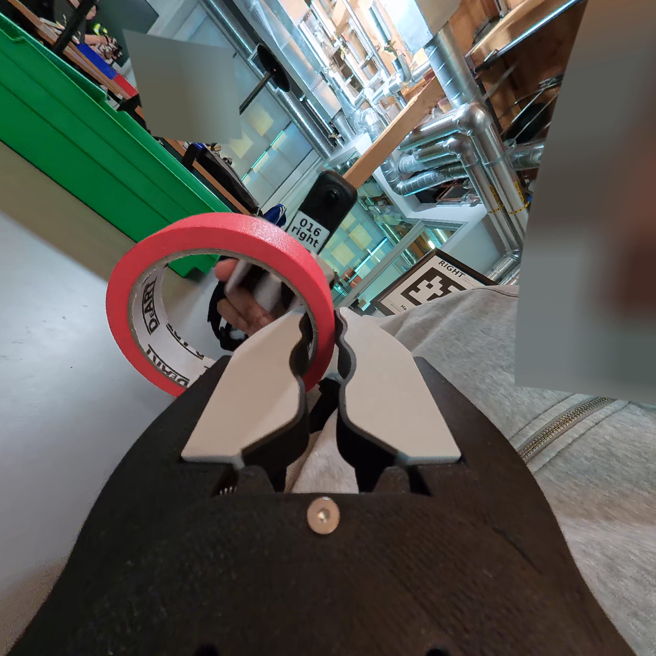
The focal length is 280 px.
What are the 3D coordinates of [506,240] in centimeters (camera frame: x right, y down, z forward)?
(187.5, -92.2, 288.5)

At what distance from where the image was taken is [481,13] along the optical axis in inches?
95.50

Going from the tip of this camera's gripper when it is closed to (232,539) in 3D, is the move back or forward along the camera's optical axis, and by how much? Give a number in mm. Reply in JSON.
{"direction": "back", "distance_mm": 97}

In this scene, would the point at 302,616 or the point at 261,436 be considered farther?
the point at 261,436

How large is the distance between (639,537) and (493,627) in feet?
0.631

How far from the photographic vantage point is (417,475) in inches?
2.41

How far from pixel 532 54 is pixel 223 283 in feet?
12.081

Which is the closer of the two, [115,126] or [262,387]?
[262,387]

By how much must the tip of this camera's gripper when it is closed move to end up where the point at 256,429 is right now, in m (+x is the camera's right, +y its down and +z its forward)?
(-0.017, 0.035, -0.075)

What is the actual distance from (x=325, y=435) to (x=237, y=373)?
257 mm

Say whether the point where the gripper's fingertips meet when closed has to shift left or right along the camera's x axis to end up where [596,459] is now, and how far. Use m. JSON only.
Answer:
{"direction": "right", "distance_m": 0.174}

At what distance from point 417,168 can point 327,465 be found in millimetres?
4031

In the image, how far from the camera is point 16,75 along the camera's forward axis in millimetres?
276

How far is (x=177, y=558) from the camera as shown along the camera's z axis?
0.147 ft

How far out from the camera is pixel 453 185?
12.054 ft

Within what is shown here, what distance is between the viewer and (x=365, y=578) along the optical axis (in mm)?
43

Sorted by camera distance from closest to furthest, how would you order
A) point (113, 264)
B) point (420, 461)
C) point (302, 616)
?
point (302, 616)
point (420, 461)
point (113, 264)

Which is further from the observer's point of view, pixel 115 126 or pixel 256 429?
pixel 115 126

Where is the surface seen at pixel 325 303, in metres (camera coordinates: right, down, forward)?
(-0.001, -0.010, 0.116)

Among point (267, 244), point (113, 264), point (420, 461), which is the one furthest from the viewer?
point (113, 264)

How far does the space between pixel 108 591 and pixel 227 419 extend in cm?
3.5

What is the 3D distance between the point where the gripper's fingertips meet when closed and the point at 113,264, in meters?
0.266

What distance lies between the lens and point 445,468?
0.202 feet

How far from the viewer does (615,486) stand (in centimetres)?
16.9

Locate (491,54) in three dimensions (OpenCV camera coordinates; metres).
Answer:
(1.321, -2.218, 2.229)

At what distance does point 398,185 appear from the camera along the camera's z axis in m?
3.939

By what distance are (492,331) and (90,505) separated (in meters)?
0.325
